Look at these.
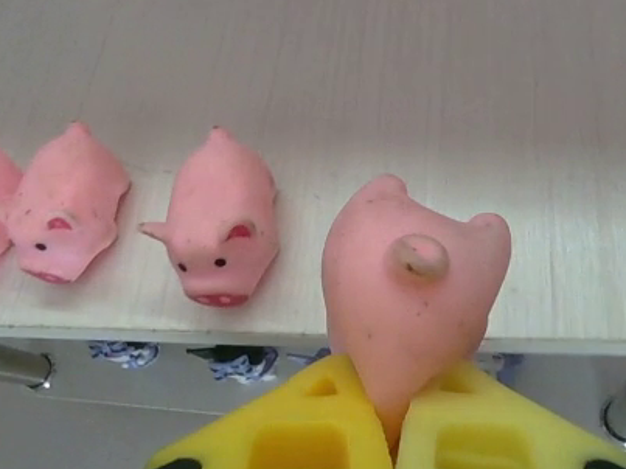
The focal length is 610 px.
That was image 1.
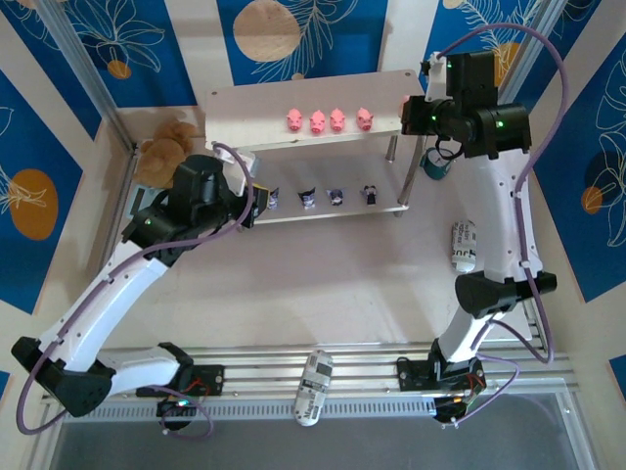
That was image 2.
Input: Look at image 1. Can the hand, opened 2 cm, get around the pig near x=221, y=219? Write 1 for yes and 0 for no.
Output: 0
